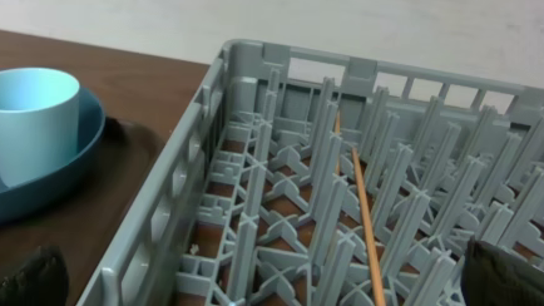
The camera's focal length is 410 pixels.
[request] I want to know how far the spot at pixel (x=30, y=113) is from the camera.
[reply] 10.7in
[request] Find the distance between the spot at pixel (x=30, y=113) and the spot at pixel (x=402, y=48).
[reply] 18.7in
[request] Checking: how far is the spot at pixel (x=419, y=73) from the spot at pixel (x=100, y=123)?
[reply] 12.1in
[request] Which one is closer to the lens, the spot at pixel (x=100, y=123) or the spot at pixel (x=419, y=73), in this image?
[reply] The spot at pixel (x=100, y=123)
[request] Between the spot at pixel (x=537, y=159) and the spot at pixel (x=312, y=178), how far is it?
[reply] 10.5in
